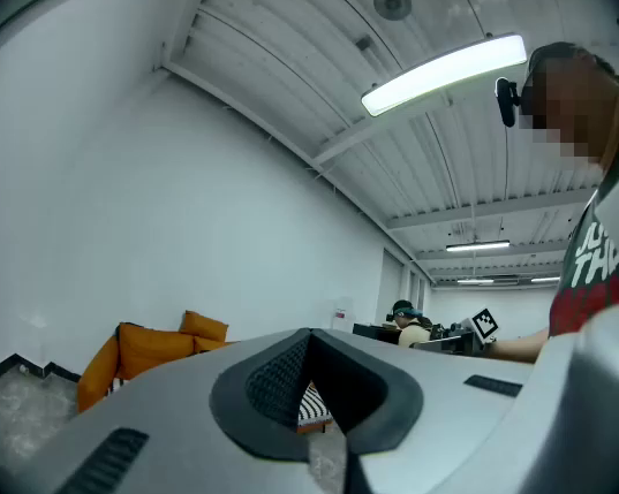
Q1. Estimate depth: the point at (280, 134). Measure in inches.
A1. 57.8

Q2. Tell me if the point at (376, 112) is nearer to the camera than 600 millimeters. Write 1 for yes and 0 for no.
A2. 0

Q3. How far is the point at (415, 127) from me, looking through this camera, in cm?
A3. 125.5

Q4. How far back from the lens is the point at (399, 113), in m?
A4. 1.025

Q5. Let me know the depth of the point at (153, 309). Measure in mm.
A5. 897

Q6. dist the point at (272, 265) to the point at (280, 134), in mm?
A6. 1246

